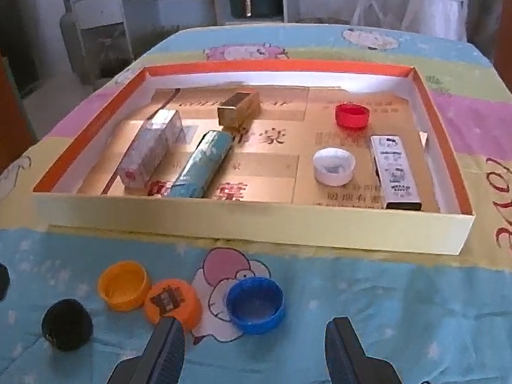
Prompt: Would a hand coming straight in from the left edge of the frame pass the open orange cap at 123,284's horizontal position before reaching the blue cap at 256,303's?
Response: Yes.

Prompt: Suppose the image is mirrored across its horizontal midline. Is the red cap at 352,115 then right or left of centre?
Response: Right.

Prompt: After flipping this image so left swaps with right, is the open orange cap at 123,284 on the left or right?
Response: Right.

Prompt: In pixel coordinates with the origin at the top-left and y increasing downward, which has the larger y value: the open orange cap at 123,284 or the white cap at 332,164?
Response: The open orange cap.

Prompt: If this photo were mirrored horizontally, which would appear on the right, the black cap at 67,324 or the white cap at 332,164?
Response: The black cap.

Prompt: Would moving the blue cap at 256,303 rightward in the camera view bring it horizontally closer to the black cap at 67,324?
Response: No.

